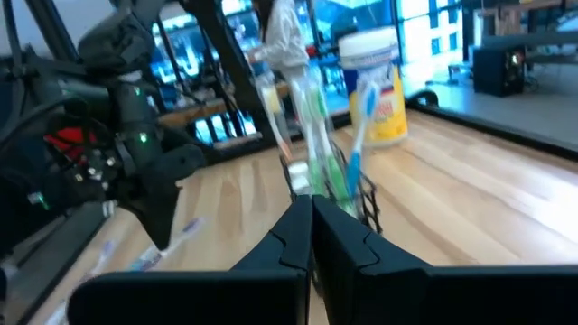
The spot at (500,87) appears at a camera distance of 2.82 m.
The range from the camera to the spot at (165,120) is 1.65 m.
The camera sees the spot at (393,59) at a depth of 0.52 m.
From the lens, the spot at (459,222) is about 0.34 m away.
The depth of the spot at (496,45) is 2.85 m.
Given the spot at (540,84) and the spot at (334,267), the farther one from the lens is the spot at (540,84).
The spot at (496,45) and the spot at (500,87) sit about 0.42 m from each other.
